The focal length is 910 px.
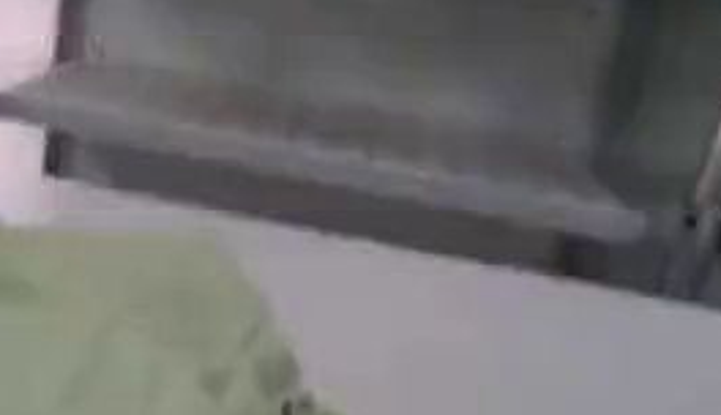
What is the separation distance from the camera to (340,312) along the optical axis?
22.09 inches

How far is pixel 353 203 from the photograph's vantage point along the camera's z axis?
160.1 cm

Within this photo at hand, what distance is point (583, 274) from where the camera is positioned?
1.57 meters

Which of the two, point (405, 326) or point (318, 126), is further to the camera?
point (318, 126)

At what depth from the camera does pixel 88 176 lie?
5.270 ft

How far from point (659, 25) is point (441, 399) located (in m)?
1.16

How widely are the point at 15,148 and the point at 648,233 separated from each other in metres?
1.01

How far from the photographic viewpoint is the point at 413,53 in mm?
1558

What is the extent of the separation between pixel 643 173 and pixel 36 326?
117.6cm

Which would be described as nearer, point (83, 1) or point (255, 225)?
point (255, 225)

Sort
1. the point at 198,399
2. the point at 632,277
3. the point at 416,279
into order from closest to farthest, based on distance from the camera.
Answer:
the point at 198,399
the point at 416,279
the point at 632,277

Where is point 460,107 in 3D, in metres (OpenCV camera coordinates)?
(0.157, -0.160, 1.582)

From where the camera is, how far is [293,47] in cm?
156.5

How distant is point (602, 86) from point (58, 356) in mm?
1278

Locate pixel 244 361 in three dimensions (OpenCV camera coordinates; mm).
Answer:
(-60, 79, 456)

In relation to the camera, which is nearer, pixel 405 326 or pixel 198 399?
pixel 198 399

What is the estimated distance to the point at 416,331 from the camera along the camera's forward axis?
0.56 m

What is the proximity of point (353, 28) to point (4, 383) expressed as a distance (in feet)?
4.03

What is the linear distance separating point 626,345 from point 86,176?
3.961 feet

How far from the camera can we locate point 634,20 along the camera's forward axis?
152.0cm

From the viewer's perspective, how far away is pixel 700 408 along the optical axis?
0.54 meters

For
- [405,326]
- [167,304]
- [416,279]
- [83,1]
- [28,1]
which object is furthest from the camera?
[28,1]

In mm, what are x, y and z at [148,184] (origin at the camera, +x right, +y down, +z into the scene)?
(-382, -42, 1610)
